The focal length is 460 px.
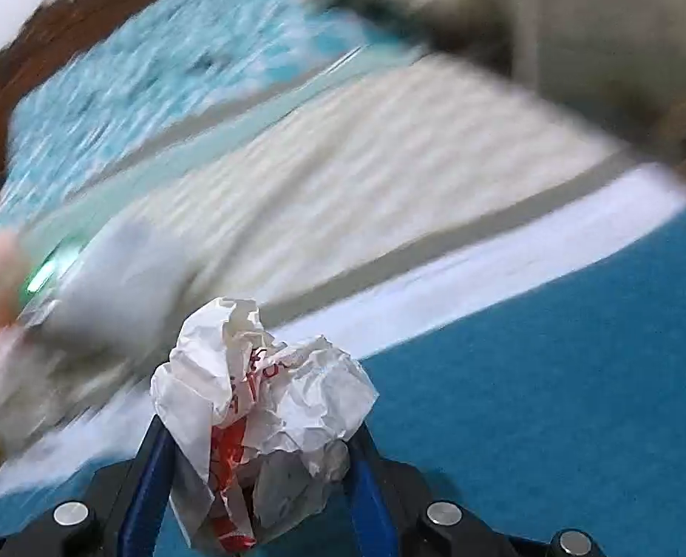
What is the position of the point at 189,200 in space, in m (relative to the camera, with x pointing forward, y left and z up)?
(0.381, 0.132, 0.071)

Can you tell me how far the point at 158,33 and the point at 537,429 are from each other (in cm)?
208.4

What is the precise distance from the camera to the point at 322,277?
9.23 inches

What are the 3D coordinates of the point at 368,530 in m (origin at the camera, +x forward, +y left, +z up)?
(0.081, -0.007, -0.049)

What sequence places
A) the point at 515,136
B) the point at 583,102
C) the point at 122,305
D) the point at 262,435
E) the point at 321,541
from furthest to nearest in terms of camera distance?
the point at 583,102 > the point at 515,136 > the point at 122,305 > the point at 321,541 > the point at 262,435

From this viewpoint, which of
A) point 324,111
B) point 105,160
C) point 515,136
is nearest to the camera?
point 515,136

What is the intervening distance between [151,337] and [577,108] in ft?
1.68

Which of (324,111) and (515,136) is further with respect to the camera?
(324,111)

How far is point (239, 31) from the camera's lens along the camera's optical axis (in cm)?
106.4

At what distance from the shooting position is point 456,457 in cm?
14.0

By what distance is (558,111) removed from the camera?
279mm

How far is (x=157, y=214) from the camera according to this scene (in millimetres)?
387

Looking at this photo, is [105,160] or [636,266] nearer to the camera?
[636,266]

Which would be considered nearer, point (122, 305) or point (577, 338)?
point (577, 338)

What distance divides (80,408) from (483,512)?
0.716 feet

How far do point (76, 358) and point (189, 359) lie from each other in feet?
0.66

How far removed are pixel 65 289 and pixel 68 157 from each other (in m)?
0.98

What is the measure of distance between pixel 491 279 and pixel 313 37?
1.932ft

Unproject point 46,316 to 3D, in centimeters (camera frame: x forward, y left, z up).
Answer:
(18.9, 14.4, -1.7)

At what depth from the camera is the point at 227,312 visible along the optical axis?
112 millimetres

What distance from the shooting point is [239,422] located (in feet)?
0.32

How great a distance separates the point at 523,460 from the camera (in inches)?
5.15

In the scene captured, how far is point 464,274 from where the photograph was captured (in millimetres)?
200
